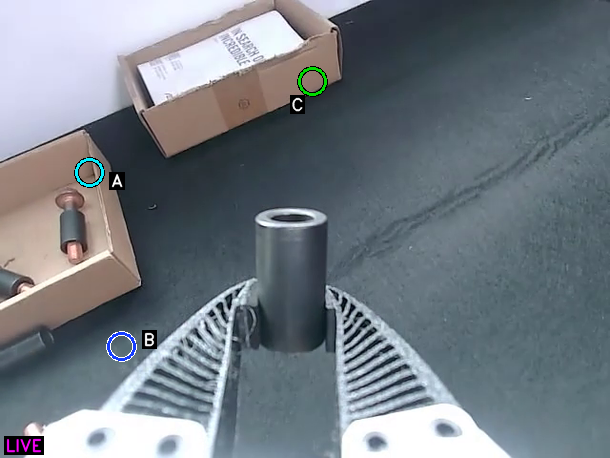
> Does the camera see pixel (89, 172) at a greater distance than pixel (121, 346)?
yes
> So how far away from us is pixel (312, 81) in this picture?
around 0.408 metres
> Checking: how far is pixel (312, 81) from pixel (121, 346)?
around 0.278 metres
